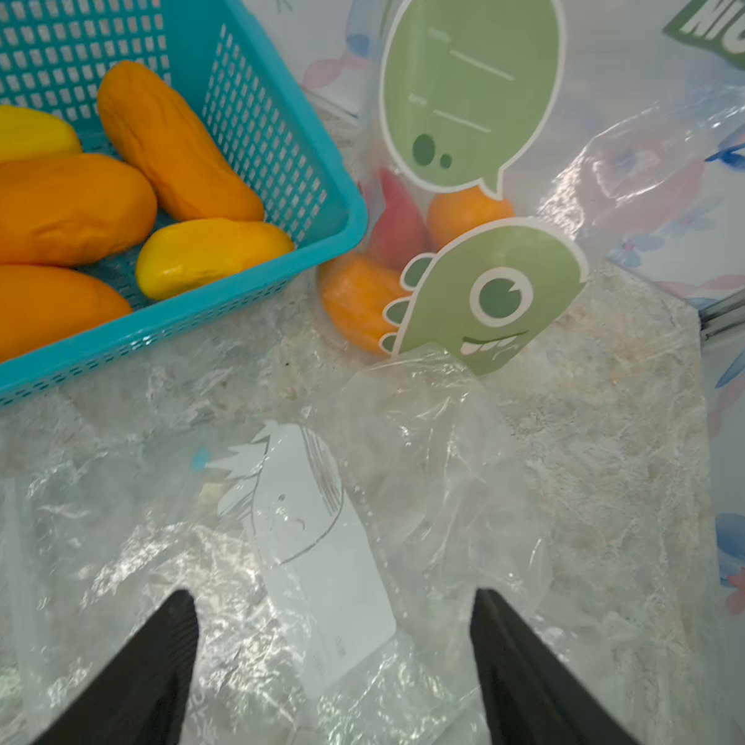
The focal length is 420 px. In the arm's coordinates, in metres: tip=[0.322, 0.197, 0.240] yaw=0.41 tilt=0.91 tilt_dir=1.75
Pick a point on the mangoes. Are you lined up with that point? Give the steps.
Mangoes: at (30, 209)
Going straight down, the gripper lands at: (249, 579)
Offset right in the image: about -0.170 m
Offset up in the image: about 0.208 m
Image right, in the arm's axes = (cos(yaw), sin(yaw)) = (cos(0.41), sin(0.41)) = (0.917, 0.399)
Image up, in the arm's axes = (-sin(yaw), cos(yaw)) = (-0.399, 0.917)
Move = offset right * image right + offset up * image up = -0.170 * (0.917, 0.399) + 0.208 * (-0.399, 0.917) = (-0.239, 0.123) m
Target = tip + move = (0.322, 0.197) + (-0.239, 0.123) = (0.083, 0.320) m
Length of the move = sqrt((-0.239)^2 + 0.123^2) = 0.269 m
Lined up (within 0.02 m)? 0.269 >= 0.02, so no
